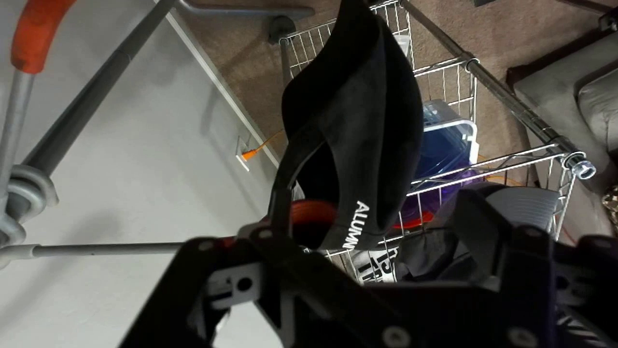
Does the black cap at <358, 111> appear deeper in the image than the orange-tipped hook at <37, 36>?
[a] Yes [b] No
[a]

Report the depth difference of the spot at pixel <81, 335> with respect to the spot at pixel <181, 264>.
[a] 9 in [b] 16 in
[b]

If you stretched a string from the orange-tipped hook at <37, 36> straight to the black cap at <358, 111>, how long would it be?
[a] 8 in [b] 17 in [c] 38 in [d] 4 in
[a]

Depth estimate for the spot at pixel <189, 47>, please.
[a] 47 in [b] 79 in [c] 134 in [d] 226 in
[a]

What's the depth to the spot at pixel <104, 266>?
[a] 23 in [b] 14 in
[a]

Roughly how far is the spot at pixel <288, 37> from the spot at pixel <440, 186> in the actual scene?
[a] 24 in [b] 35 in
[b]

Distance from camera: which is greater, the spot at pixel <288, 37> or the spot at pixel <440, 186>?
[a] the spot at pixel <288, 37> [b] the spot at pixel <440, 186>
[a]

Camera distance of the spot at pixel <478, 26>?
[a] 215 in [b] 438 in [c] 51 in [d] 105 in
[c]

